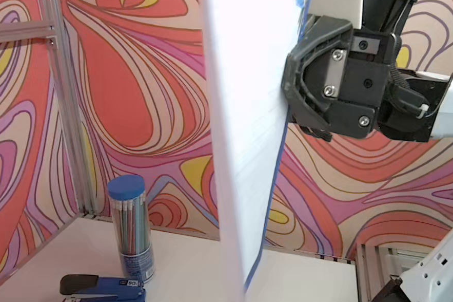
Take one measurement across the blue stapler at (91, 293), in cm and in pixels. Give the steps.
Real size ≈ 15.3 cm
Edges: (61, 293), (145, 293)
Size in pixels = 145 − 61 = 84 px
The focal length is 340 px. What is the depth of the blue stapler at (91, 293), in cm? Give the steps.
Distance = focal length × real size / size in pixels = 340 × 15.3 / 84 = 61.9 cm
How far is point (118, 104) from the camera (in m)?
0.850
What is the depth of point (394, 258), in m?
0.764
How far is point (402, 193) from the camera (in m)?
0.735
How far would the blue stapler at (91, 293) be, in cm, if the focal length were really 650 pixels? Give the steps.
Distance = focal length × real size / size in pixels = 650 × 15.3 / 84 = 118.4 cm
